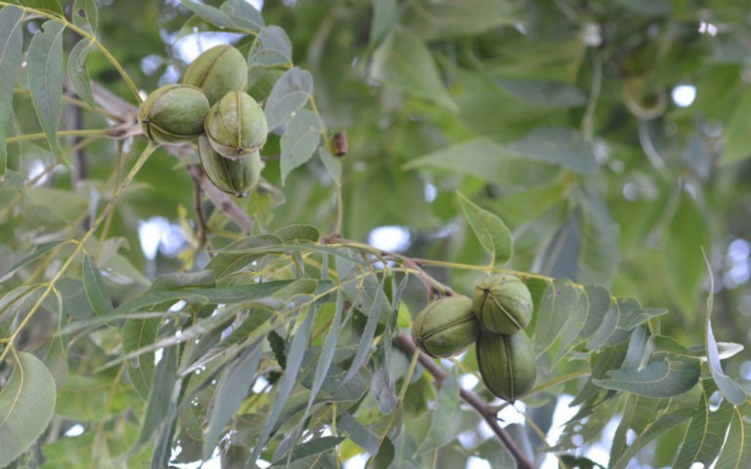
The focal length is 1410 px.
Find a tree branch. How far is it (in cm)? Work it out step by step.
Position in the image: (248, 224)
Edges: (92, 83), (533, 464)
Apparent size = sqrt((533 - 92)^2 + (464 - 83)^2) = 583 px
True size ≈ 34.2 cm
Distance from the camera = focal length * true size / apparent size = 1410 * 34.2 / 583 = 82.7 cm
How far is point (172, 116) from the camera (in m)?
0.692
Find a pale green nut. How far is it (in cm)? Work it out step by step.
Position in the image: (506, 363)
Edges: (489, 331), (521, 396)
Apparent size = sqrt((521 - 489)^2 + (396 - 331)^2) = 72 px
True size ≈ 3.7 cm
Distance from the camera = focal length * true size / apparent size = 1410 * 3.7 / 72 = 72.5 cm
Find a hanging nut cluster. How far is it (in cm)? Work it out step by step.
Position in the image: (212, 119)
Edges: (186, 69), (251, 189)
Apparent size = sqrt((251 - 186)^2 + (189 - 69)^2) = 136 px
True size ≈ 6.8 cm
Distance from the camera = focal length * true size / apparent size = 1410 * 6.8 / 136 = 70.5 cm
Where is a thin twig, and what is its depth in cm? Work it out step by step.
Position in the image: (403, 261)
Edges: (323, 237), (455, 291)
Apparent size = sqrt((455 - 323)^2 + (291 - 237)^2) = 143 px
True size ≈ 7.4 cm
Distance from the camera = focal length * true size / apparent size = 1410 * 7.4 / 143 = 73.0 cm
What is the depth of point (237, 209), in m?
0.839
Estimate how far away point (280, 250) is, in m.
0.699
